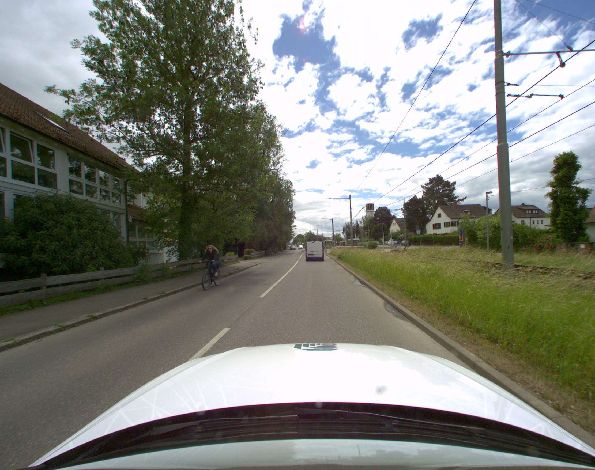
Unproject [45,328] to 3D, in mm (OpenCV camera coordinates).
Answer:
(-5090, 1878, 5518)

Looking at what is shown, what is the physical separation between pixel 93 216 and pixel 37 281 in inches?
146

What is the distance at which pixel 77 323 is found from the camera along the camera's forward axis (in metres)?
6.05

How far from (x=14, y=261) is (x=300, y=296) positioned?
9.98 metres

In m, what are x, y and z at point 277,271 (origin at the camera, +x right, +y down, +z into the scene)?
(-1.16, 2.24, 15.90)

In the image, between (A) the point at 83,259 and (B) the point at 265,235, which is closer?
(A) the point at 83,259

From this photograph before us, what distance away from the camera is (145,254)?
14.2 meters

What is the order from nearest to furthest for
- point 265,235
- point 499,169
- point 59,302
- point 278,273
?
point 499,169 < point 59,302 < point 278,273 < point 265,235

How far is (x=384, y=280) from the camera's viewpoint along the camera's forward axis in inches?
377

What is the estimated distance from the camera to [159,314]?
6505 millimetres

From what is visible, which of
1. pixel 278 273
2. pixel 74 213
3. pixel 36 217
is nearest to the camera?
pixel 36 217

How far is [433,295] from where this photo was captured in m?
5.68

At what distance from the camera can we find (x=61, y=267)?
31.2ft

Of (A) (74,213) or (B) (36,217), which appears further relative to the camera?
(A) (74,213)

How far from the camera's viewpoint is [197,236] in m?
19.8

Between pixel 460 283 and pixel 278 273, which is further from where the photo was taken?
pixel 278 273

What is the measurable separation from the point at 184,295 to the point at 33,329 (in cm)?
409

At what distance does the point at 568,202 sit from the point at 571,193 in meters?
0.82

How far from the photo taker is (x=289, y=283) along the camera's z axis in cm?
1066

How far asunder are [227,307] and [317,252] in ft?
61.0

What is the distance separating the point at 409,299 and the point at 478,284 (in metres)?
1.60

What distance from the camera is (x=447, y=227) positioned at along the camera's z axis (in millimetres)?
62172

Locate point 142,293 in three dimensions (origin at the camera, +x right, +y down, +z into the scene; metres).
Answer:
(-5.39, 2.03, 9.40)
